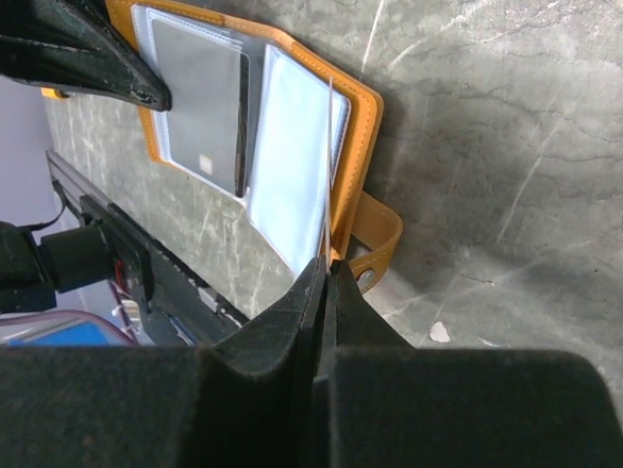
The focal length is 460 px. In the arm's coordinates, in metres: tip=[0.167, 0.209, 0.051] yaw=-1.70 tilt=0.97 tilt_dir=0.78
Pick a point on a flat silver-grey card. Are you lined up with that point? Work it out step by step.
Flat silver-grey card: at (202, 101)
Where the gripper would land if lowered vertically: (416, 235)
Offset right in the picture ≈ -0.118 m
Offset up in the picture ≈ 0.042 m
Picture right, in the arm's axes = (cos(yaw), sin(yaw)) = (cos(-1.70), sin(-1.70)) = (-0.129, -0.992)
Picture up, in the arm's axes = (-sin(yaw), cos(yaw)) = (0.992, -0.129)
Move = offset right · picture right + offset up · picture up = -0.118 · (-0.129, -0.992) + 0.042 · (0.992, -0.129) = (0.057, 0.112) m
New position = tip + move = (0.167, 0.209) + (0.057, 0.112) = (0.224, 0.321) m
Distance to move = √(0.057² + 0.112²) = 0.126 m
Lined up (within 0.02 m)? 0.126 ≥ 0.02, so no
